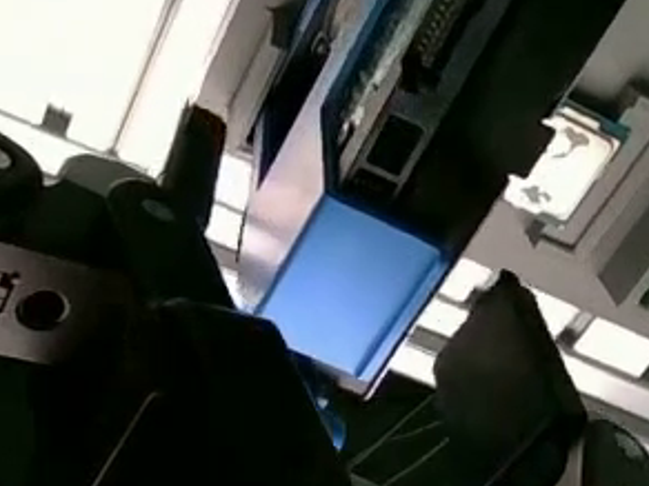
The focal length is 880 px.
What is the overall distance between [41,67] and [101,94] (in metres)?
0.02

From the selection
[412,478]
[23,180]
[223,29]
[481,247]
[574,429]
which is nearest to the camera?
[23,180]

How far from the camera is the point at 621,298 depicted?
29.3cm

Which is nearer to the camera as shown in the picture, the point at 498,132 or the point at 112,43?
the point at 498,132

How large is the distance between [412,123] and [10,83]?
19.2 centimetres

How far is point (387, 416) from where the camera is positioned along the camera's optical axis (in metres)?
1.41

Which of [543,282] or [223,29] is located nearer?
[223,29]

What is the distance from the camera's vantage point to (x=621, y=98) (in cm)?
28.1

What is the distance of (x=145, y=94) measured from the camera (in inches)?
11.11

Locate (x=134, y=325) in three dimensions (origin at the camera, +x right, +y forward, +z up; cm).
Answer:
(-2.2, 10.0, -0.9)

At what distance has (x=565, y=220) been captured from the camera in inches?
11.41

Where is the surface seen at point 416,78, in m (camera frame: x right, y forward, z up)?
(0.013, 0.124, 0.023)

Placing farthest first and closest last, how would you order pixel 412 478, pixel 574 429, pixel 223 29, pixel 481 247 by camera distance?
pixel 412 478 → pixel 481 247 → pixel 223 29 → pixel 574 429

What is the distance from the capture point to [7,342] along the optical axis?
0.10 m

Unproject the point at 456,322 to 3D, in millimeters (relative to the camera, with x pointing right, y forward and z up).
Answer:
(48, 327, -30)

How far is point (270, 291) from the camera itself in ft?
0.44

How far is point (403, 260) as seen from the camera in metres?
0.13

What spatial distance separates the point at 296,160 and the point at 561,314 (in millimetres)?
197

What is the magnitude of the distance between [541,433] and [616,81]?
18.7cm

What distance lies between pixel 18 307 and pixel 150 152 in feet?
0.64

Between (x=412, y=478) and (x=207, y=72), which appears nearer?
(x=207, y=72)

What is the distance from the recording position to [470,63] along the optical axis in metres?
0.12

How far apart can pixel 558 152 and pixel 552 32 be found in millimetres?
161
